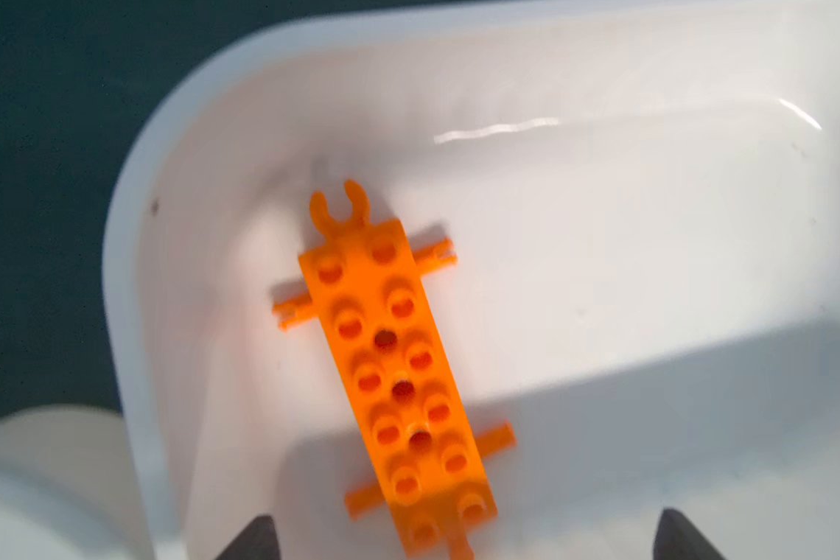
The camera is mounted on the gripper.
Operator question: how far should I jog the arm left/right and up/down to center on the orange eight-stud plastic brick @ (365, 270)?

Left: 3.0 centimeters and up: 1.2 centimeters.

In gripper-forward terms, how far away is the orange eight-stud plastic brick from the tips?

Approximately 6.4 centimeters.

